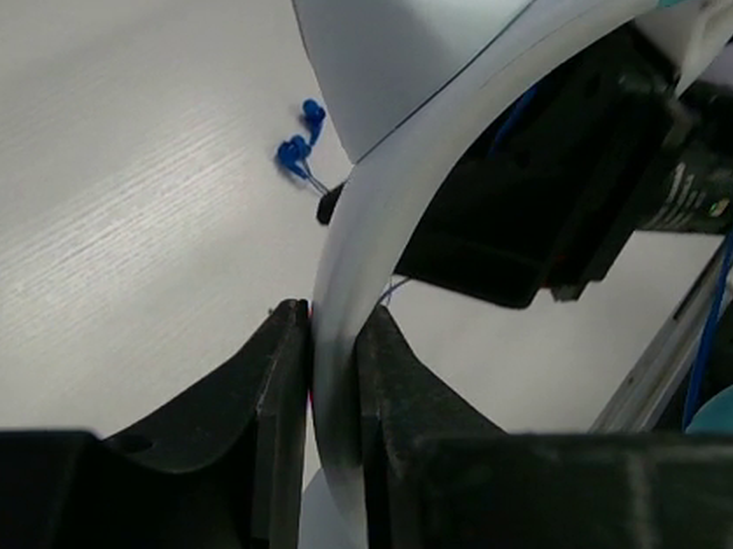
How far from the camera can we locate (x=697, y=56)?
0.693 feet

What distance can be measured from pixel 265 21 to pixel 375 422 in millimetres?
488

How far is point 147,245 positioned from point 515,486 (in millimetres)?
422

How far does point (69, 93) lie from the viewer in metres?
0.43

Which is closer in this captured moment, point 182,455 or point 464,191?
point 182,455

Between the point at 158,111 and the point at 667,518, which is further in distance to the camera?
the point at 158,111

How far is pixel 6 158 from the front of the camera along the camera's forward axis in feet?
1.34

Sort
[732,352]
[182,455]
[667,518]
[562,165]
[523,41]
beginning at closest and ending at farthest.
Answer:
[667,518]
[182,455]
[523,41]
[562,165]
[732,352]

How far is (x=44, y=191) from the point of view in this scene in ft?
1.35

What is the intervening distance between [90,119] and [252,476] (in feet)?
1.36

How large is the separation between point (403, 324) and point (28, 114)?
0.925 feet

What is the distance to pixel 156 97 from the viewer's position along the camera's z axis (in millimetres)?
460

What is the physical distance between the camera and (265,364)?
107mm

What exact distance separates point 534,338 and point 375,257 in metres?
0.44

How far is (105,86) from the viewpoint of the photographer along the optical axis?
447 millimetres

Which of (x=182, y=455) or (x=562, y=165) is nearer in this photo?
(x=182, y=455)

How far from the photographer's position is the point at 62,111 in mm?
430

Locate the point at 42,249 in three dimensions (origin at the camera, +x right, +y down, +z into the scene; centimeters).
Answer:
(-19.2, -1.5, 40.2)

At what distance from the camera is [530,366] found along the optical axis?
523 mm

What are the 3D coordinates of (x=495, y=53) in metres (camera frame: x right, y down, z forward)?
(0.020, -0.034, 0.103)

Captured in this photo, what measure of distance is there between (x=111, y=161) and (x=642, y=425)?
437 mm

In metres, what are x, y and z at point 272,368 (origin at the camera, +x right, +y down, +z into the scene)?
(-0.014, 0.014, 0.105)

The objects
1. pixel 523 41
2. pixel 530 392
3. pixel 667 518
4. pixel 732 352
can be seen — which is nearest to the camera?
pixel 667 518
